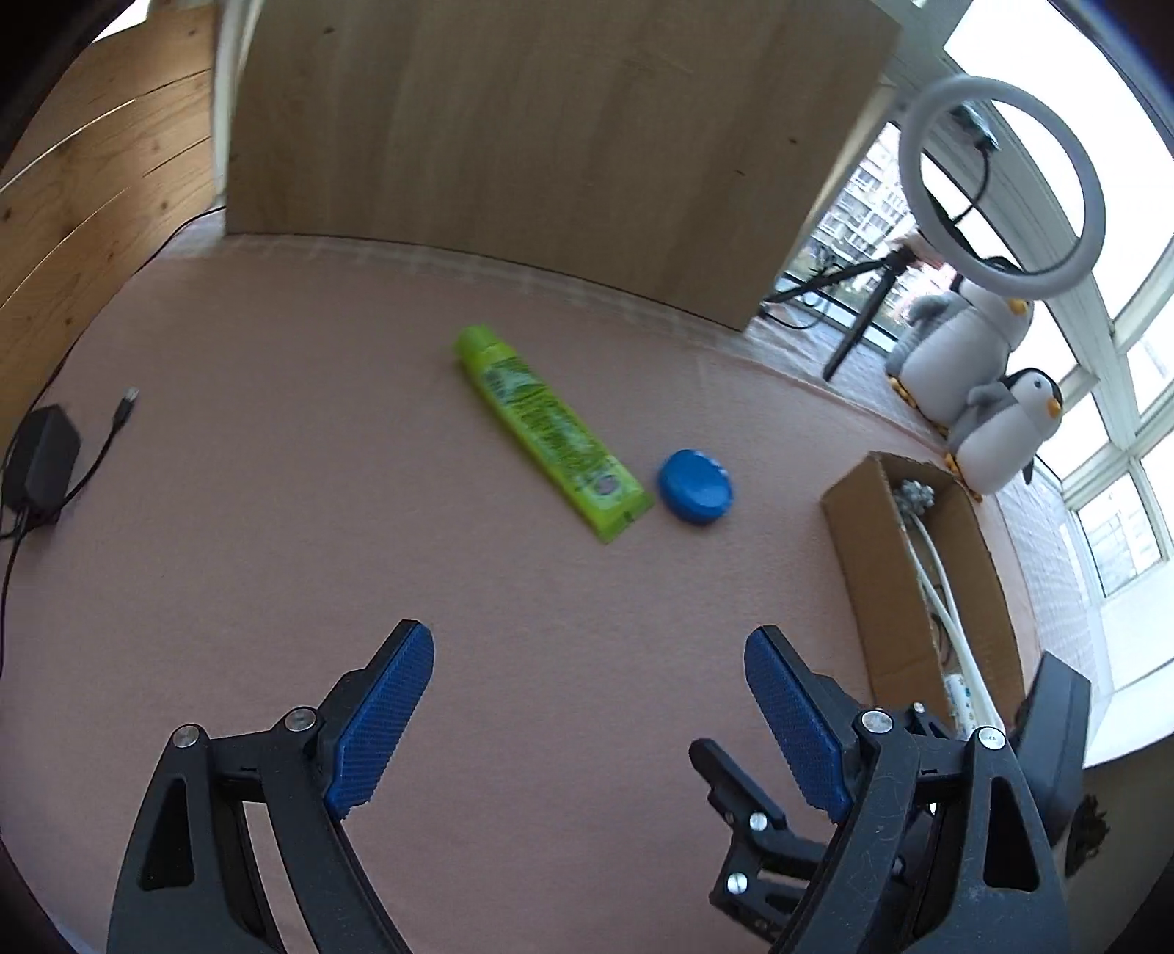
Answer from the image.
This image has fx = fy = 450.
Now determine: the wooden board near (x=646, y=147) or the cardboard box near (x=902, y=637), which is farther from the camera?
The wooden board.
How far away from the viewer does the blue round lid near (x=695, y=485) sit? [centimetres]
27.1 cm.
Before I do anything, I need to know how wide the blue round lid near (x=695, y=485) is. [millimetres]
48 mm.
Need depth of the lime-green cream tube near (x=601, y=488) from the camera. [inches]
9.9 in.
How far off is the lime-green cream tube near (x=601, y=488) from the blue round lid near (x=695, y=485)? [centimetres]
6.1 cm.
